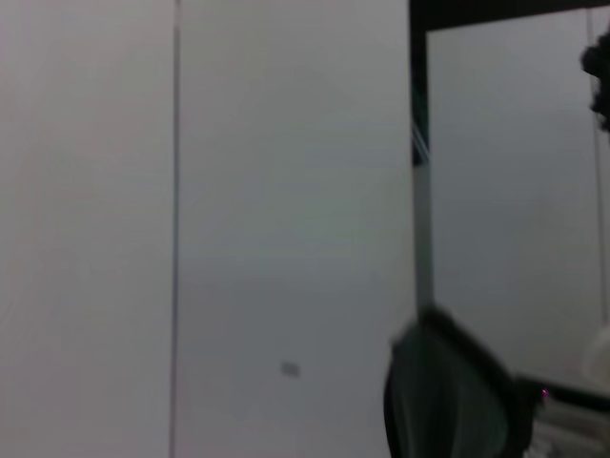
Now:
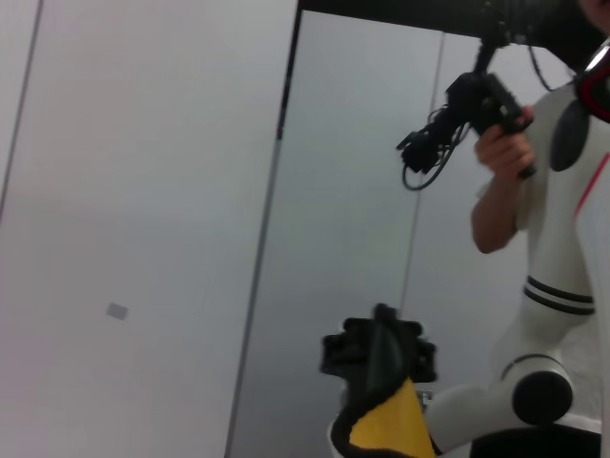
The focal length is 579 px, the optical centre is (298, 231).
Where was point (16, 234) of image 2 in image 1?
[189, 309]
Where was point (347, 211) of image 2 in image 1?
[515, 224]
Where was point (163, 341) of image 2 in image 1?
[335, 394]
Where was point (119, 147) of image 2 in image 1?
[263, 212]
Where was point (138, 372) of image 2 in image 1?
[317, 428]
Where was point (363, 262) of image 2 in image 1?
[546, 276]
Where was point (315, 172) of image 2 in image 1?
[470, 189]
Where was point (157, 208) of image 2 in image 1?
[307, 263]
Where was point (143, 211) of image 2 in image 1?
[294, 268]
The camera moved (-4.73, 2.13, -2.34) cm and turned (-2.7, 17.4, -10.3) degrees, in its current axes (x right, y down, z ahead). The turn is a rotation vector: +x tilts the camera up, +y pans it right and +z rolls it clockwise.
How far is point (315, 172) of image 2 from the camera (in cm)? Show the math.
Same point in image 1: (470, 189)
Lens distortion: small
Corrected for the turn = (470, 189) rotated by (2.7, -17.4, 10.3) degrees = (297, 179)
Shift in x = 297 − 315 = -18 px
Pixels from centre = 297 − 298 = -1 px
Depth = (focal length × move right − pixels from centre × move ahead) / shift = (579 × (-4.73) − (-1) × (-2.34)) / (-18) = (-2738.67 − 2.34) / (-18) = -2741.01 / (-18) = 152.3 cm
